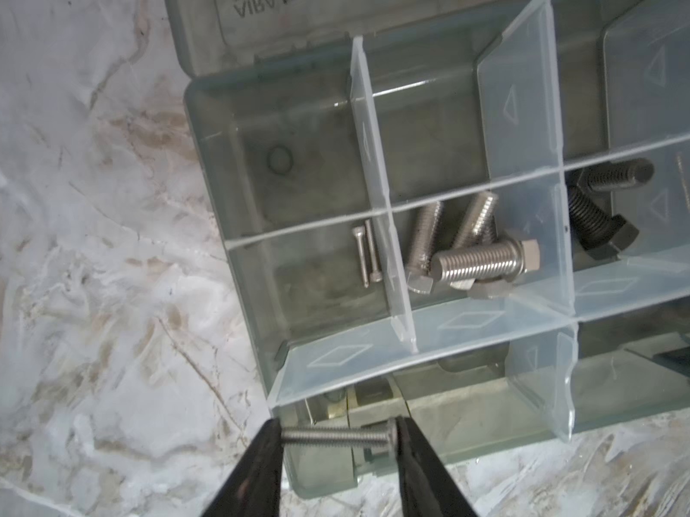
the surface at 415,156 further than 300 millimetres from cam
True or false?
False
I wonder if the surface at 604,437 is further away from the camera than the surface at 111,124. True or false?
True
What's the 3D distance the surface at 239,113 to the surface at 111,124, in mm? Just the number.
77
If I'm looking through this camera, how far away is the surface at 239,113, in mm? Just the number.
163
